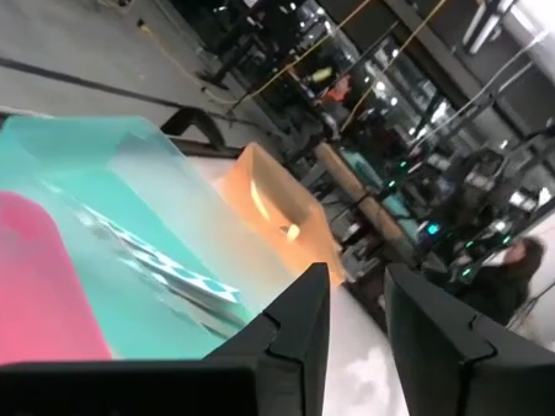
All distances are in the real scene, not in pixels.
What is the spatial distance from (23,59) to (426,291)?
2.58m

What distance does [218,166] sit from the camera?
686mm

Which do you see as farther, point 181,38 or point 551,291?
point 181,38

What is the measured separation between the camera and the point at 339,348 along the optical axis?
1.844 ft

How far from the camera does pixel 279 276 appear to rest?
453 millimetres

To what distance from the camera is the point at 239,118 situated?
432.7 centimetres

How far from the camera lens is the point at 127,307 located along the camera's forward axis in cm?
31.1

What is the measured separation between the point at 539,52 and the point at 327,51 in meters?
2.35

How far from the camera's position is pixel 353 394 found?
1.659ft

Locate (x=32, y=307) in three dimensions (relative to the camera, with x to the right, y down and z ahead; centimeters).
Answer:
(-13.4, 5.5, 23.3)

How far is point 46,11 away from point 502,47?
444.5 centimetres

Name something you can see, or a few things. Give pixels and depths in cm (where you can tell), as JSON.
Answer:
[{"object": "silverware", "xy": [156, 264], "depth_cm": 38.2}, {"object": "person", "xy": [513, 276]}]

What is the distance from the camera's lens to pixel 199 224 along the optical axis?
1.497 ft

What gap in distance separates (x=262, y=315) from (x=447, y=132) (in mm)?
5120

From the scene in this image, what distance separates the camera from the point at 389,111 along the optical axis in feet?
15.54

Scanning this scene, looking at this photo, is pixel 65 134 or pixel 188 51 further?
pixel 188 51

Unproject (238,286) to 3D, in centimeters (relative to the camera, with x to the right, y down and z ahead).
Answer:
(-4.3, 8.9, 45.9)

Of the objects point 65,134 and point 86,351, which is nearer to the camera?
point 86,351
